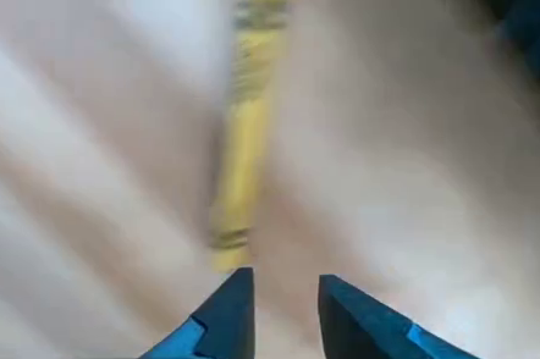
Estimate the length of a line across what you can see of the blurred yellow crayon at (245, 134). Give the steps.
Real span ≈ 1.1 cm
Edges: (227, 132), (265, 137)
Span in pixels = √((265 - 227)² + (137 - 132)²) = 38 px
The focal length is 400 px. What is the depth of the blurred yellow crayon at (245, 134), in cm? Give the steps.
Distance from the camera = focal length × real span / span in pixels = 400 × 1.1 / 38 = 11.6 cm
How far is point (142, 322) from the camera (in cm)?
14.9
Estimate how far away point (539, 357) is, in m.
0.130
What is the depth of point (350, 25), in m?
0.098
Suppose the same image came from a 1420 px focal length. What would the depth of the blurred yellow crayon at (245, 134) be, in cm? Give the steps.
Distance from the camera = focal length × real span / span in pixels = 1420 × 1.1 / 38 = 41.1 cm
